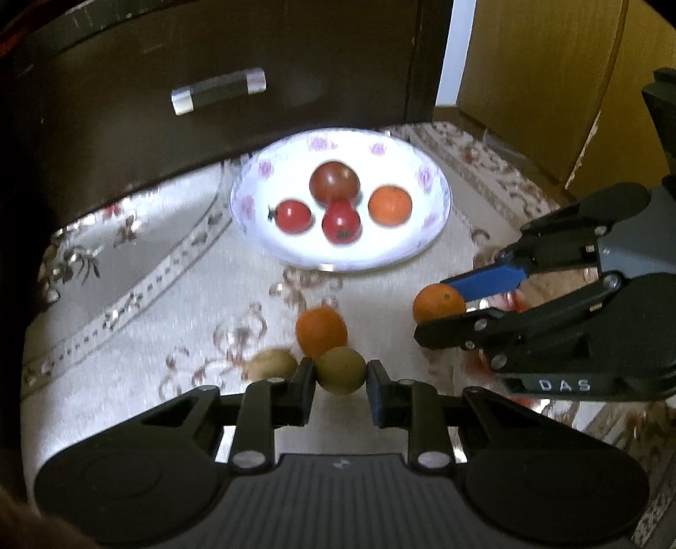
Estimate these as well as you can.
the depth at the spot at (254, 363)? Spell it out. Answer: Seventeen centimetres
What's the camera's distance to the spot at (365, 167)? Spell it out. Answer: Thirty centimetres
closer to camera: the spot at (94, 344) or the spot at (300, 29)? Answer: The spot at (94, 344)
Give me the depth of the spot at (430, 301). Spell it out. Answer: Seventeen centimetres
